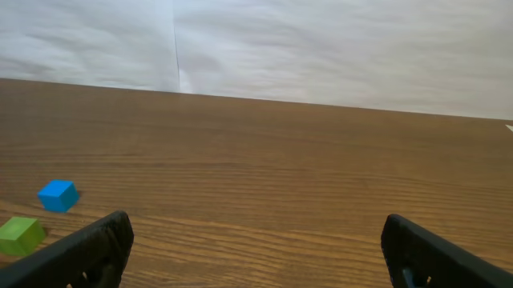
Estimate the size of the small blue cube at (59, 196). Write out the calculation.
Real size ~ 3.8 cm
Edge pixels: (49, 184), (69, 207)
Size in pixels = sqrt((69 - 49)**2 + (207 - 184)**2) = 30 px
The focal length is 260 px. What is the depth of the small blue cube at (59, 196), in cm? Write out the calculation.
Distance = focal length * real size / size in pixels = 260 * 3.8 / 30 = 32.9 cm
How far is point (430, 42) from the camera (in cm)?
53.1
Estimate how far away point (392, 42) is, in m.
0.538
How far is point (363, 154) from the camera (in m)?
0.455
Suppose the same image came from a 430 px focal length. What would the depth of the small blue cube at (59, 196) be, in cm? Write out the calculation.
Distance = focal length * real size / size in pixels = 430 * 3.8 / 30 = 54.5 cm
